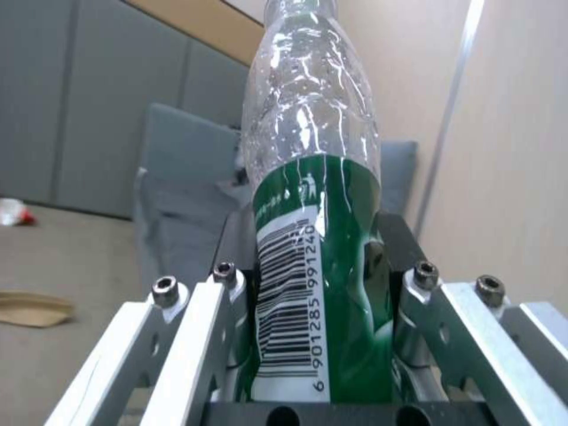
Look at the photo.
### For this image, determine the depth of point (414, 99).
I'd say 1.05 m.

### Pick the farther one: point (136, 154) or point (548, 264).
Point (136, 154) is more distant.

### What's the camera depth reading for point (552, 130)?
Roughly 0.70 m from the viewpoint.

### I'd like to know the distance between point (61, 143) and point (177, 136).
approx 0.58 m

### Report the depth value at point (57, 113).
I'd estimate 1.45 m.

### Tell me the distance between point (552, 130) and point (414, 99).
~0.42 m

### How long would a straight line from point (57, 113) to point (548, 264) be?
The distance is about 1.99 m.

